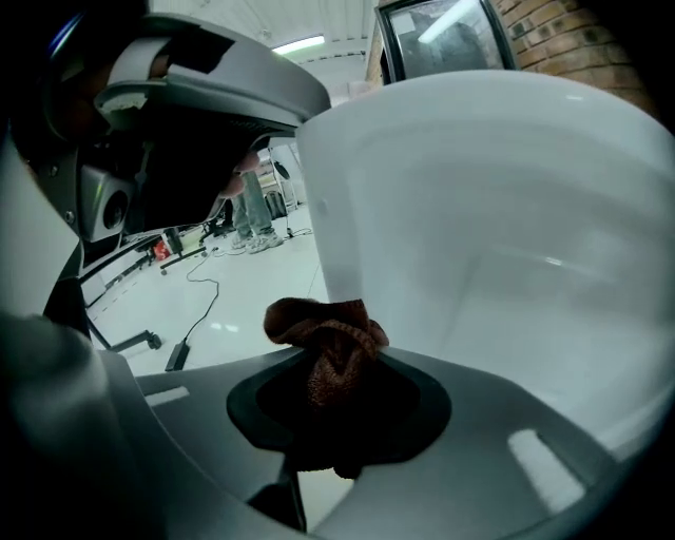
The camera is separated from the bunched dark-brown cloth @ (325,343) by 7.4cm.
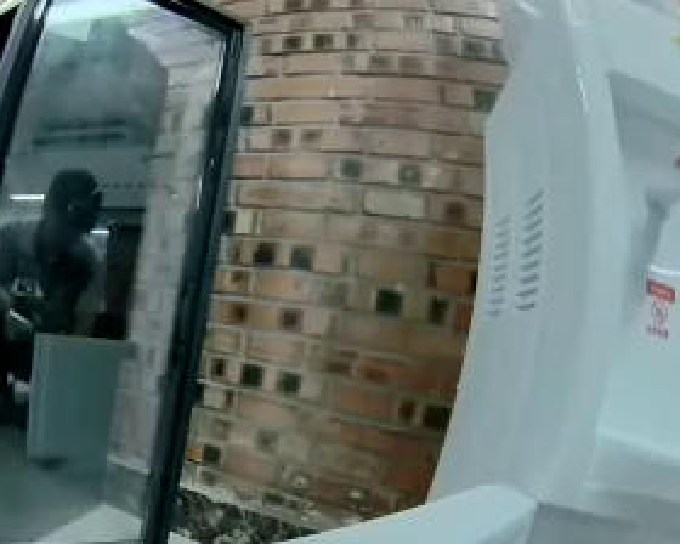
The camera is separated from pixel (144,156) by 51.0cm.
